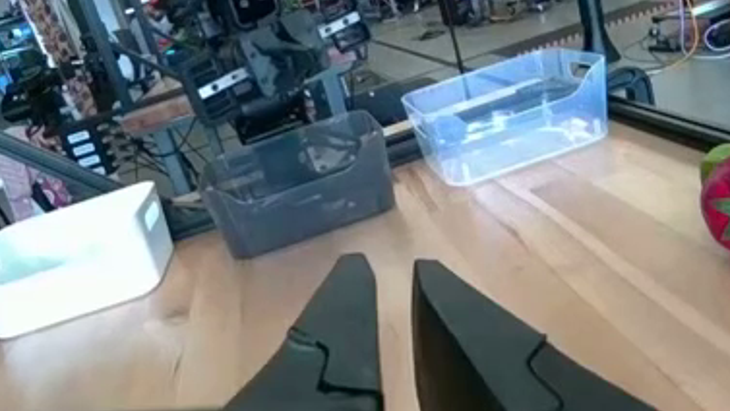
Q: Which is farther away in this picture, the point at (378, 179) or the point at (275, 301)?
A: That would be the point at (378, 179).
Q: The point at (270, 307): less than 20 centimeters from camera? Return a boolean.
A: false
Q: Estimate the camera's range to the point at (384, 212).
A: Estimated at 63.8 centimeters.
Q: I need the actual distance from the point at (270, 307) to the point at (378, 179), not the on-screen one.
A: About 16.8 centimeters, straight-line.
